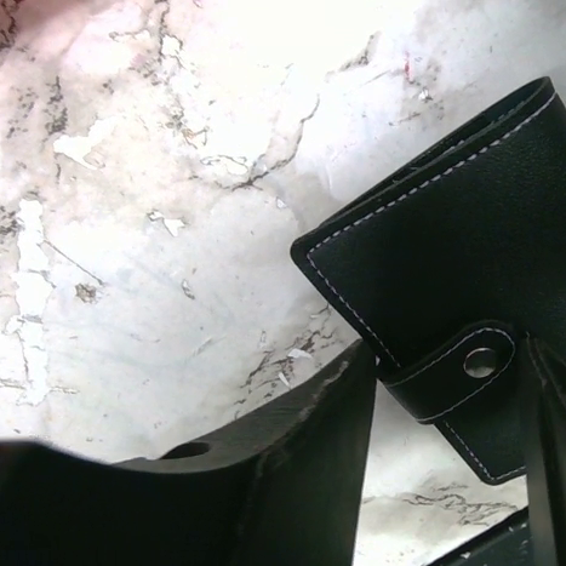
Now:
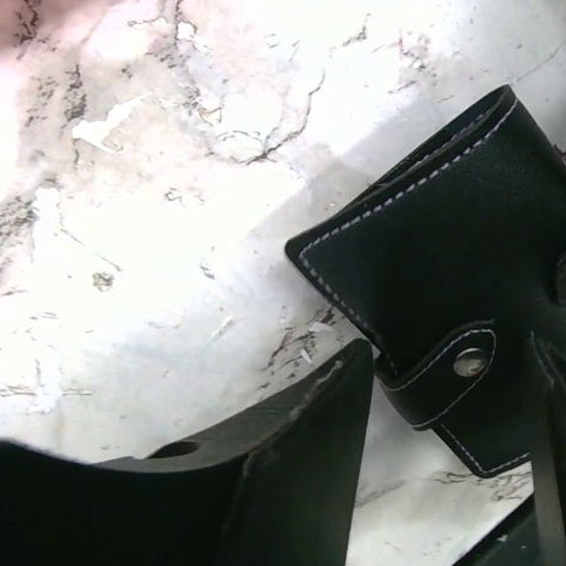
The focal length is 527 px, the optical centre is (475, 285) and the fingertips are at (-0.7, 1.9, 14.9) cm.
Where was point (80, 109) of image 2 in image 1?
[61, 123]
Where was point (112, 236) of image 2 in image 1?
[94, 251]
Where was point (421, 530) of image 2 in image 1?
[385, 540]
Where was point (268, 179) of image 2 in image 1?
[253, 207]
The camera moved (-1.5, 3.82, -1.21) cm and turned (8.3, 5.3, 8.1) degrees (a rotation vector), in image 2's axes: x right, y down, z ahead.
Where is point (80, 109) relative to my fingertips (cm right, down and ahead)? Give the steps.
Same point in image 1: (61, 123)
Lens distortion: small
Without the rotation = (61, 123) rotated by (-8.3, -5.3, -8.1) degrees = (-26, 259)
Disparity in y = 259 − 109 = 150 px
Pixels from centre = 259 − 285 = -26 px
Depth = (focal length × move down − pixels from centre × move ahead) / disparity = (527 × 3.82 − (-26) × (-1.21)) / 150 = (2013.14 − 31.46) / 150 = 1981.68 / 150 = 13.2 cm
Right of the camera = (x − centre x) × depth / focal length = (80 − 475) × 13.2 / 527 = -9.9 cm
Down from the camera = (y − centre y) × depth / focal length = (109 − 285) × 13.2 / 527 = -4.4 cm
Offset = (right, down, depth) − fingertips = (-9.9, -4.4, 13.2) − (-0.7, 1.9, 14.9) = (-9.2, -6.3, -1.7) cm
Between the fingers? no
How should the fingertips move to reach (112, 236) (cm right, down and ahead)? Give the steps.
Same point in image 1: (94, 251)
Lens distortion: small
Without the rotation = (94, 251) rotated by (-8.3, -5.3, -8.1) degrees = (15, 390)
Disparity in y = 390 − 236 = 154 px
Pixels from centre = 390 − 285 = 105 px
Depth = (focal length × move down − pixels from centre × move ahead) / disparity = (527 × 3.82 − 105 × (-1.21)) / 154 = (2013.14 − (-127.05)) / 154 = 2140.19 / 154 = 13.9 cm
Right of the camera = (x − centre x) × depth / focal length = (112 − 475) × 13.9 / 527 = -9.6 cm
Down from the camera = (y − centre y) × depth / focal length = (236 − 285) × 13.9 / 527 = -1.3 cm
Offset = (right, down, depth) − fingertips = (-9.6, -1.3, 13.9) − (-0.7, 1.9, 14.9) = (-8.9, -3.2, -1.0) cm
Between the fingers? no
